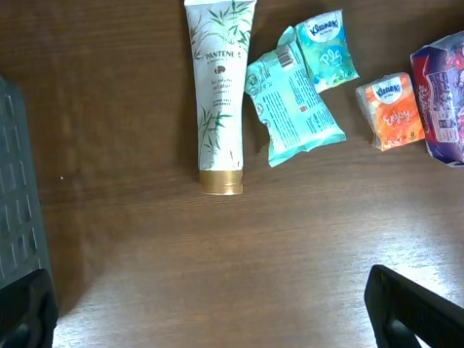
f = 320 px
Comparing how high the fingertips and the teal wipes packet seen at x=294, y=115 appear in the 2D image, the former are lower.
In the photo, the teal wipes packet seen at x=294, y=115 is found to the right of the gripper.
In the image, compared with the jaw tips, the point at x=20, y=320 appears lower.
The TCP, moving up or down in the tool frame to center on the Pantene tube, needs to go 7.5 cm up.
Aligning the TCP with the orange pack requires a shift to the right.
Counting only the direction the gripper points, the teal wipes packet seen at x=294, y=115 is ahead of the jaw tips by 25.0 cm.
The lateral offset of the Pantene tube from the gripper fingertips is 0.7 cm to the right.
